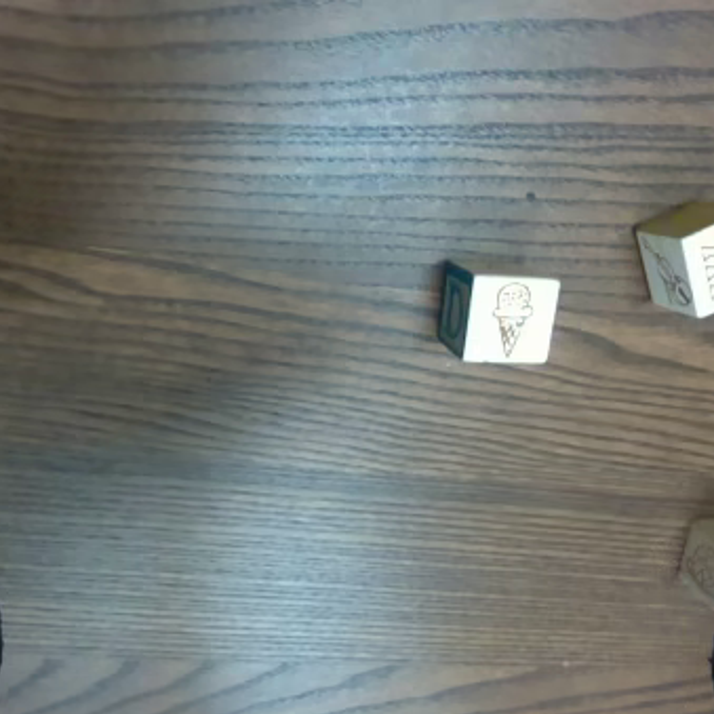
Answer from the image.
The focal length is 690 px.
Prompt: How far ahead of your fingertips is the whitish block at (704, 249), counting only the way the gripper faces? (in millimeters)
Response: 156 mm more.

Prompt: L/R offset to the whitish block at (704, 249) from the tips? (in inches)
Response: 4.8 in right.

